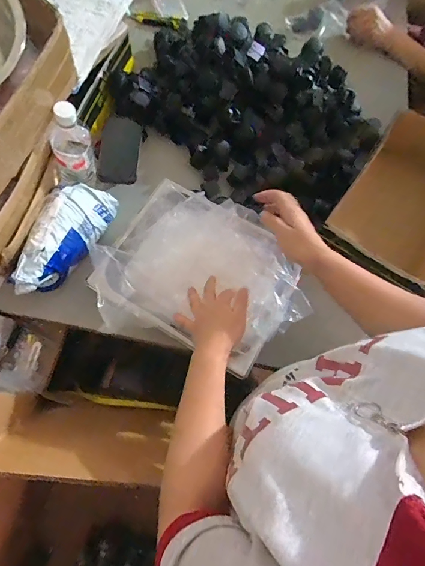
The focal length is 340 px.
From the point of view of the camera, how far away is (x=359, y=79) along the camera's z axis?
0.95 metres

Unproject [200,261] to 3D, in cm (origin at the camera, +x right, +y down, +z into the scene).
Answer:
(-2.1, -3.9, 60.5)

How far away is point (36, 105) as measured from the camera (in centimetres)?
48.8

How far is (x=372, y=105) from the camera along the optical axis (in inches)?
38.84

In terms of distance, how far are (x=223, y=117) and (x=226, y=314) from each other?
46.2cm

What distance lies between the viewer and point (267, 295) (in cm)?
59.1

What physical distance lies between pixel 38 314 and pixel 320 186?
0.61 m

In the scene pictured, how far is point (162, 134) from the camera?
2.564 feet

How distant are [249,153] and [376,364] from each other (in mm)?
544

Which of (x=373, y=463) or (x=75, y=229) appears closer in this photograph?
(x=373, y=463)

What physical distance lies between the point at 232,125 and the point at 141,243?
0.35 m

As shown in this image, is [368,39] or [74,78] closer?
[74,78]

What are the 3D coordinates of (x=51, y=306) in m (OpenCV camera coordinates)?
(-0.317, 0.046, 0.673)

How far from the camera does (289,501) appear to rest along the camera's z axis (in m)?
0.24

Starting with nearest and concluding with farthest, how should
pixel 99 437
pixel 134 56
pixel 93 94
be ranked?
pixel 99 437
pixel 93 94
pixel 134 56

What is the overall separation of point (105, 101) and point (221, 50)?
275 mm

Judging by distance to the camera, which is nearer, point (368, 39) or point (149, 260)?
point (149, 260)

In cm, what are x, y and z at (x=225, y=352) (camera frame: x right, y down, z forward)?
(1.8, 9.7, 48.1)

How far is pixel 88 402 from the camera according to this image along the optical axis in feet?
2.14

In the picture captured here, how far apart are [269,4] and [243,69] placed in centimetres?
43.1

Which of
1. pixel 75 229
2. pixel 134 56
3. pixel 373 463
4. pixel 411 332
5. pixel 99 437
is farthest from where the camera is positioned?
pixel 134 56

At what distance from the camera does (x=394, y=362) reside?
309 millimetres

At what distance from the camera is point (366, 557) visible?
19.6 centimetres
